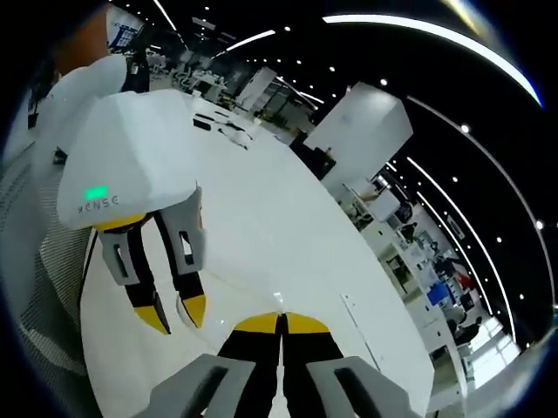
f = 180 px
closest to cam between the spot at pixel (132, 268) and the spot at pixel (388, 112)? The spot at pixel (132, 268).
how far apart the spot at pixel (433, 178) and the spot at pixel (214, 241) About 515 cm.
Relative to the camera, is the spot at pixel (302, 144) nearer than the spot at pixel (433, 178)? Reply YES or NO. YES.
whats closer to the camera the spot at pixel (363, 231) or the spot at pixel (214, 241) The spot at pixel (214, 241).
How far from the camera would you say the spot at pixel (257, 182) is? About 66 cm.
